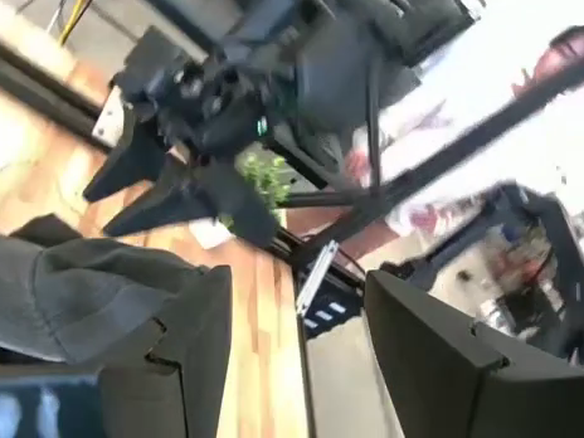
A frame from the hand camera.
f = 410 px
Q1. Relative to the gripper, where exactly is the hat: left/right, above/below, ahead/behind in cm? Count left and down and forward as positive.
A1. +17.0, +10.5, +16.1

